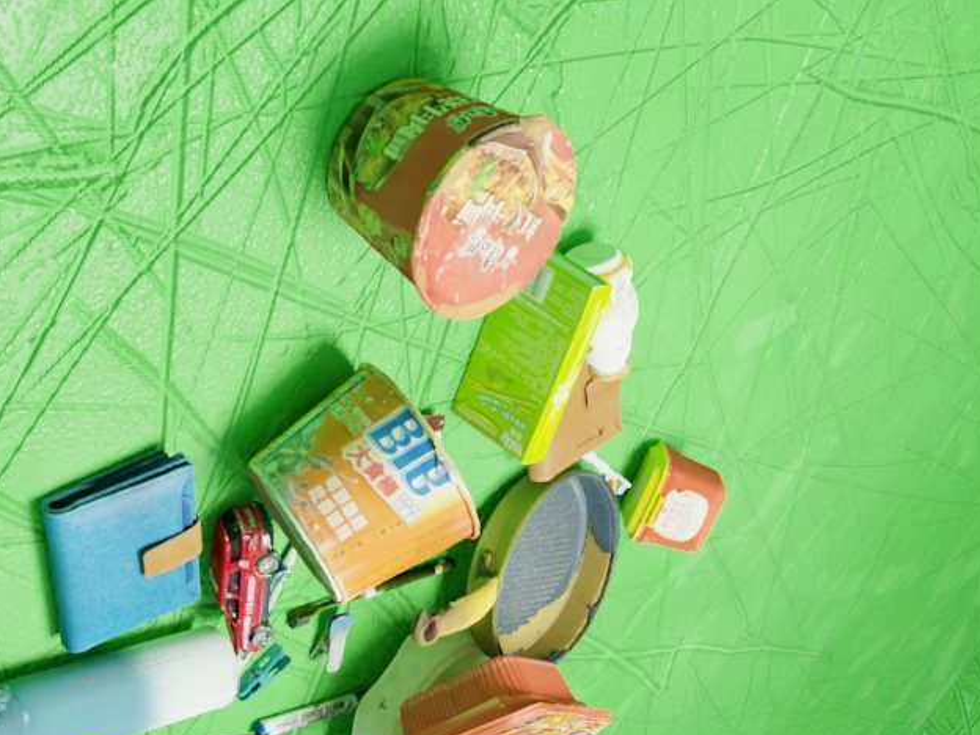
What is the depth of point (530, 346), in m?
1.104
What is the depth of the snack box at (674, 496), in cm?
142.0
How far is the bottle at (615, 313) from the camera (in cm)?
115.8
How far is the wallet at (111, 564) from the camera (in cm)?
97.0
